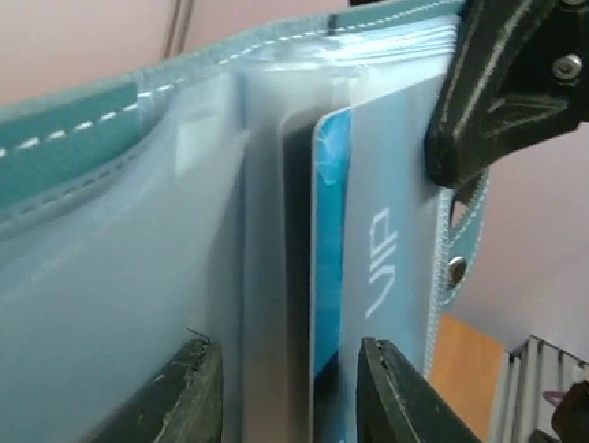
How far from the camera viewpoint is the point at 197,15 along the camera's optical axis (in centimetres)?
87.6

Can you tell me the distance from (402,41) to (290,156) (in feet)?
0.115

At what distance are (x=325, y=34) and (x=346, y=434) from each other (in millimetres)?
74

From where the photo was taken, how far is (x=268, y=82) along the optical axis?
85 millimetres

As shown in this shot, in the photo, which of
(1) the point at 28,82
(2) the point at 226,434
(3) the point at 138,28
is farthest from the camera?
(3) the point at 138,28

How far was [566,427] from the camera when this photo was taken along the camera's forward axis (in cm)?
49.7

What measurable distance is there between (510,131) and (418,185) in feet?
0.104

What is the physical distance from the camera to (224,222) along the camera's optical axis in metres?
0.091

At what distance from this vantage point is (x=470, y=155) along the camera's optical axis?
0.352ft

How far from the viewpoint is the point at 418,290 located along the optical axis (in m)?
0.118

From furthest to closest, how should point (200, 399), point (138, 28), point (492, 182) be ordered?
point (138, 28)
point (492, 182)
point (200, 399)

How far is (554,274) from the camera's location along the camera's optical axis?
2.540ft

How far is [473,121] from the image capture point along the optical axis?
0.105m

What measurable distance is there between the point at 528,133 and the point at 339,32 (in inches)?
2.50

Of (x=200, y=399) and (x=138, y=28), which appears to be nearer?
(x=200, y=399)

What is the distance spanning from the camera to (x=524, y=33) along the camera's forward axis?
0.111 meters

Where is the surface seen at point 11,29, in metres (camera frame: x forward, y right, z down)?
(0.636, -0.351, -0.238)

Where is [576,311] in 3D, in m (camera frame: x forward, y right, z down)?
(0.779, 0.402, 0.127)

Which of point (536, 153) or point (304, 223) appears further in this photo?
point (536, 153)

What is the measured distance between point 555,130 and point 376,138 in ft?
0.237

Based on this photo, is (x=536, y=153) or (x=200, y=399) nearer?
(x=200, y=399)

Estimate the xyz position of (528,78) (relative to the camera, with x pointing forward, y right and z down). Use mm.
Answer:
(144, 64, -39)

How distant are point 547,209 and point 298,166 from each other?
2.454ft
